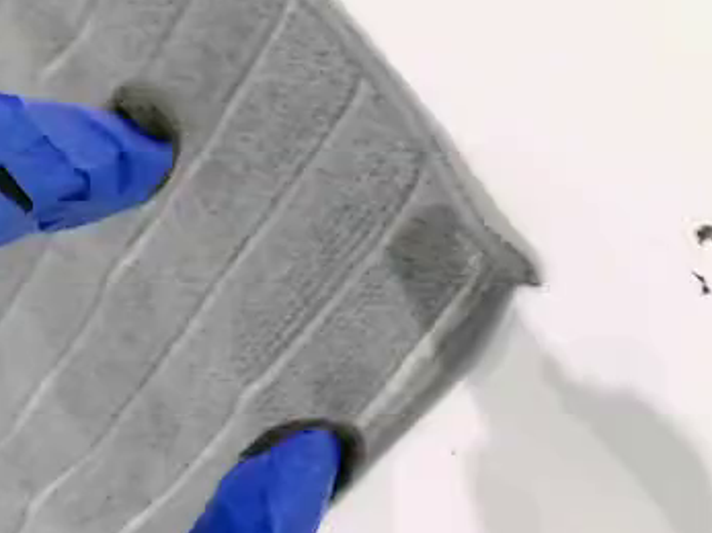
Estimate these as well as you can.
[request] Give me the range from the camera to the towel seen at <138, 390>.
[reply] Around 22.9 cm.
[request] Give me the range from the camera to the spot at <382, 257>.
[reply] Around 19.1 cm.
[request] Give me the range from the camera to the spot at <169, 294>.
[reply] Around 22.5 cm.
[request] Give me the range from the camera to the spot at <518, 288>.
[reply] Around 17.5 cm.
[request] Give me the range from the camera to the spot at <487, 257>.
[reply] Around 17.6 cm.
